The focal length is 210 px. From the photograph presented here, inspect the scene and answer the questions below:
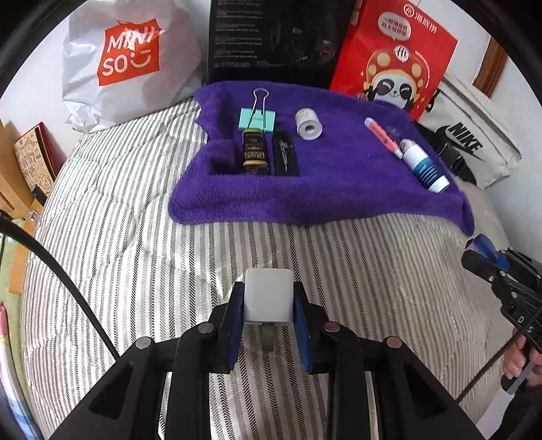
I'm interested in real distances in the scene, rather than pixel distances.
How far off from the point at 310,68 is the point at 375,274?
1.061 feet

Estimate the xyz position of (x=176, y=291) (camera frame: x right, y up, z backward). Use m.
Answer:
(-0.066, -0.041, -0.137)

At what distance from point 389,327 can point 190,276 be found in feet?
0.542

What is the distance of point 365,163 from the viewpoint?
226mm

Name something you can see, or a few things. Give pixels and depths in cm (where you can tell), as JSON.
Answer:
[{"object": "pink pen", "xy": [383, 137], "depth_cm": 25.4}, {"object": "Miniso bag", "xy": [132, 61]}, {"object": "striped quilt", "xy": [136, 257], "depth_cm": 14.3}, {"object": "red bag", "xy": [396, 54]}, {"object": "mint green clip", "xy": [257, 119], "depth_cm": 21.9}]

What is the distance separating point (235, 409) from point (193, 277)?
0.330 ft

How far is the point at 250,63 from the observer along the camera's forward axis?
0.789 ft

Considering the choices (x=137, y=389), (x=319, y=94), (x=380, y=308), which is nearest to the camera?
(x=137, y=389)

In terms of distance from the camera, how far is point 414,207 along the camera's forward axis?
19.0 cm

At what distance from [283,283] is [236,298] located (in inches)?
0.97

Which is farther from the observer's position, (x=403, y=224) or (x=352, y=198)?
(x=403, y=224)

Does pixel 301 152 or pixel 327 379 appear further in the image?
pixel 301 152

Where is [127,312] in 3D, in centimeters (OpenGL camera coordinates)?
(-10.4, -5.8, -12.2)

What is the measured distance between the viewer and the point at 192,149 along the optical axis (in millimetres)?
208

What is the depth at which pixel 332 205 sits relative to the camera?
0.539ft

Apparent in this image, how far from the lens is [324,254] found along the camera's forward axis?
0.166 meters

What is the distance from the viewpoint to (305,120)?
0.691 ft

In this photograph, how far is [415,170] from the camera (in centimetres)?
22.6
